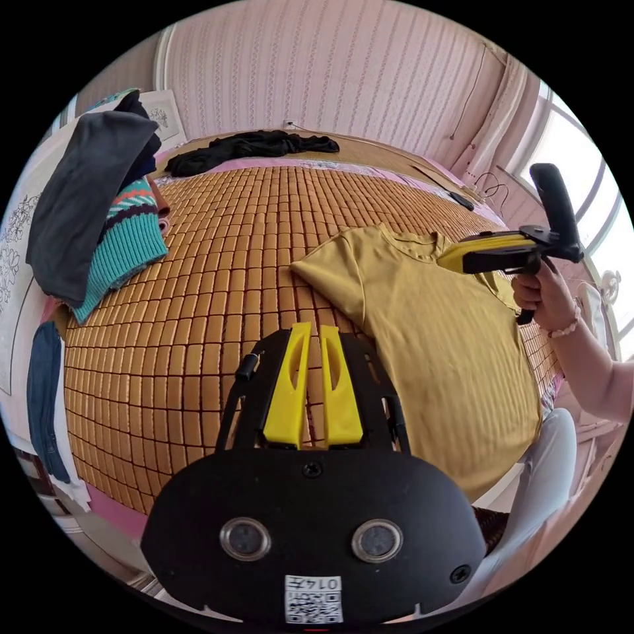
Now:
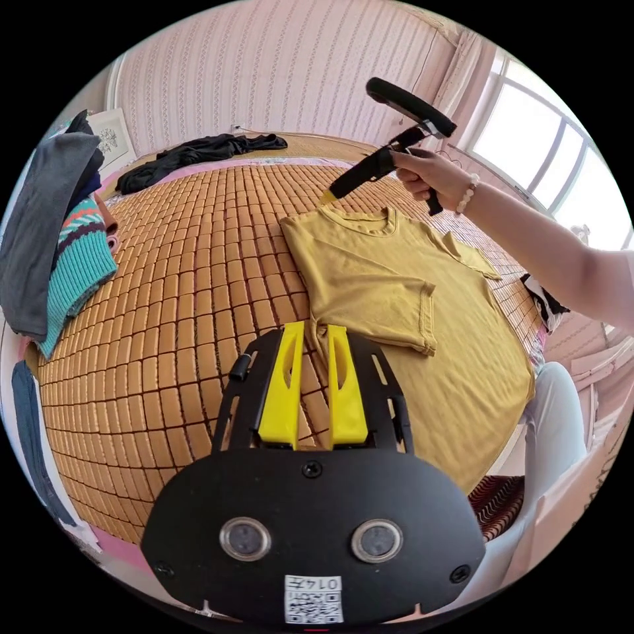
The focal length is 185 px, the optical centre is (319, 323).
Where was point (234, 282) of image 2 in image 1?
[283, 288]
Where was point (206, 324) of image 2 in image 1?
[253, 323]
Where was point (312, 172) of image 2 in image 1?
[362, 182]
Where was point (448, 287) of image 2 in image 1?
[478, 320]
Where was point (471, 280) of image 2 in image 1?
[503, 316]
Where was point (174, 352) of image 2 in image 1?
[221, 343]
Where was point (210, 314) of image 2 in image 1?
[258, 314]
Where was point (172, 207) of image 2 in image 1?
[225, 199]
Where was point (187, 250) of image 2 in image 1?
[240, 248]
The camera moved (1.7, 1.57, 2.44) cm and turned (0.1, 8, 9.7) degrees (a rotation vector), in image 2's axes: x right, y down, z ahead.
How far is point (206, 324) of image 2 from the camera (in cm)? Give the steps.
Match in image 1: (253, 323)
Lens distortion: too large to triangulate
Depth: about 19.5 cm
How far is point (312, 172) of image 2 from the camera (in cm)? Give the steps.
Match in image 1: (362, 182)
Lens distortion: too large to triangulate
Depth: about 48.7 cm
